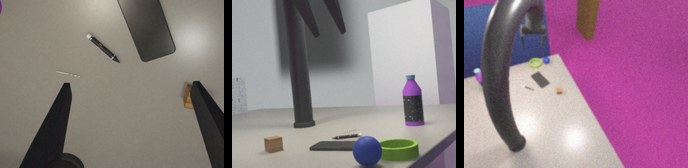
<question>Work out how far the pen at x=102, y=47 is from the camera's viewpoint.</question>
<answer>The distance from the camera to the pen at x=102, y=47 comes out to 0.464 meters.</answer>
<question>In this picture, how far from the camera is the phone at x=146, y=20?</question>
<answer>The distance between the lens and the phone at x=146, y=20 is 0.425 meters.</answer>
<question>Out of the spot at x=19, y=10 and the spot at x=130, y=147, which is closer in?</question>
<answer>From the camera's viewpoint, the closer of the spot at x=19, y=10 and the spot at x=130, y=147 is the spot at x=19, y=10.</answer>
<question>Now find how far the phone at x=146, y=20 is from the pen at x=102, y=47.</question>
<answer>The real-world distance between the pen at x=102, y=47 and the phone at x=146, y=20 is approximately 0.104 meters.</answer>
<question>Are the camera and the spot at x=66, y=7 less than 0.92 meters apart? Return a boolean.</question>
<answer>True</answer>
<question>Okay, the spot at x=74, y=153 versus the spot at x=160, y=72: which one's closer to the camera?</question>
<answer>Between the spot at x=160, y=72 and the spot at x=74, y=153, the nearer to the camera turns out to be the spot at x=160, y=72.</answer>
